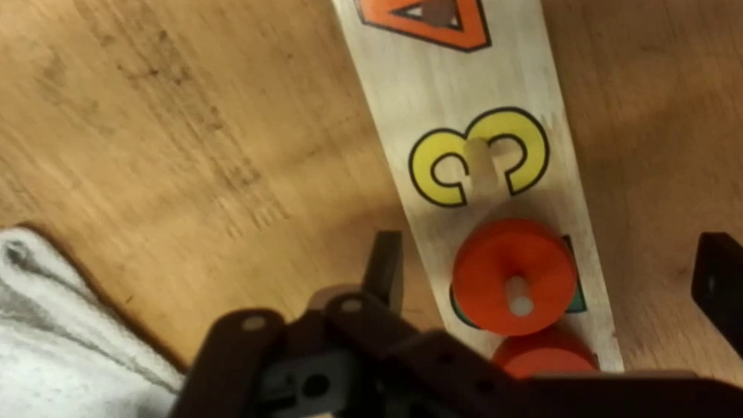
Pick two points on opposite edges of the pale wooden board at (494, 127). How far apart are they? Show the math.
Real size ≈ 5.7 cm
Opposite edges: (385, 153), (565, 112)
Apparent size = √((565 - 385)² + (153 - 112)²) = 185 px
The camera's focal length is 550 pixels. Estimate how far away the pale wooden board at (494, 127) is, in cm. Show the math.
Distance from the camera = focal length × real size / apparent size = 550 × 5.7 / 185 = 16.9 cm
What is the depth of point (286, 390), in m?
0.110
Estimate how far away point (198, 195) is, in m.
0.176
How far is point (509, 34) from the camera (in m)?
0.159
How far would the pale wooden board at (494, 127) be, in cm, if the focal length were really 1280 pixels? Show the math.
Distance from the camera = focal length × real size / apparent size = 1280 × 5.7 / 185 = 39.4 cm
